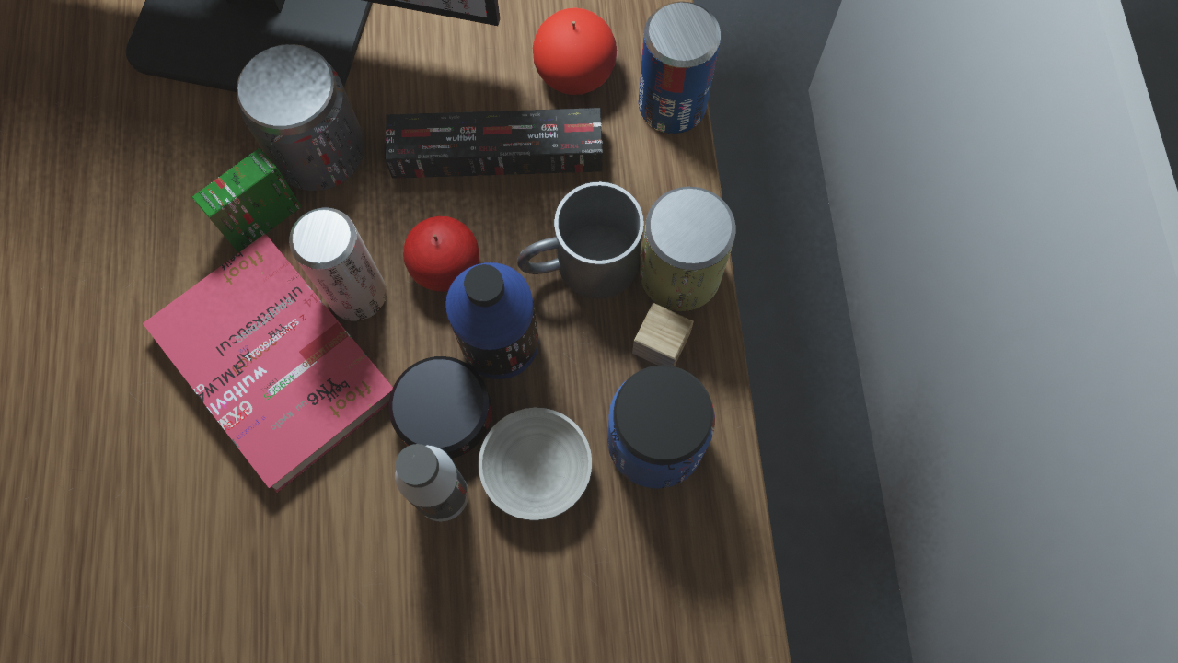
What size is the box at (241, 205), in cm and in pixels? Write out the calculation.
Real span ~ 7.1 cm
Edge pixels: (215, 225), (282, 176)
Span in the image = sqrt((282 - 215)**2 + (225 - 176)**2) = 83 px
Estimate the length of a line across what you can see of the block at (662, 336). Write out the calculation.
Real span ~ 3.9 cm
Edge pixels: (641, 326), (683, 347)
Span in the image = sqrt((683 - 641)**2 + (347 - 326)**2) = 47 px
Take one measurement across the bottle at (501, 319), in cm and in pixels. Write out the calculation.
Real span ~ 6.5 cm
Edge pixels: (452, 329), (534, 313)
Span in the image = sqrt((534 - 452)**2 + (329 - 313)**2) = 84 px
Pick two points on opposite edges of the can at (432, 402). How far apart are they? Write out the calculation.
Real span ~ 8.7 cm
Edge pixels: (391, 391), (489, 418)
Span in the image = sqrt((489 - 391)**2 + (418 - 391)**2) = 102 px
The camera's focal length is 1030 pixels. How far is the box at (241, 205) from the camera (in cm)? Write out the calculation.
Distance from the camera = focal length * real span / span in the image = 1030 * 7.1 / 83 = 88.1 cm
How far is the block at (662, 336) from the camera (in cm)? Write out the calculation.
Distance from the camera = focal length * real span / span in the image = 1030 * 3.9 / 47 = 85.5 cm
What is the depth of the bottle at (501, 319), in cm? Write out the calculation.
Distance from the camera = focal length * real span / span in the image = 1030 * 6.5 / 84 = 79.7 cm
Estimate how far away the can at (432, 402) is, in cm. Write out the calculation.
Distance from the camera = focal length * real span / span in the image = 1030 * 8.7 / 102 = 87.9 cm
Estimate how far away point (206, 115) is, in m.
0.997
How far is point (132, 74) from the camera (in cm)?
101.1
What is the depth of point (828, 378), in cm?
163.7
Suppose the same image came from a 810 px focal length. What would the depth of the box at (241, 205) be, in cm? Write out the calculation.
Distance from the camera = focal length * real span / span in the image = 810 * 7.1 / 83 = 69.3 cm
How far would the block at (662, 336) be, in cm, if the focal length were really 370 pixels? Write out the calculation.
Distance from the camera = focal length * real span / span in the image = 370 * 3.9 / 47 = 30.7 cm
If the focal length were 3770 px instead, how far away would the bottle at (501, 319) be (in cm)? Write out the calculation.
Distance from the camera = focal length * real span / span in the image = 3770 * 6.5 / 84 = 291.7 cm
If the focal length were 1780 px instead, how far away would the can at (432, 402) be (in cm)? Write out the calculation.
Distance from the camera = focal length * real span / span in the image = 1780 * 8.7 / 102 = 151.8 cm
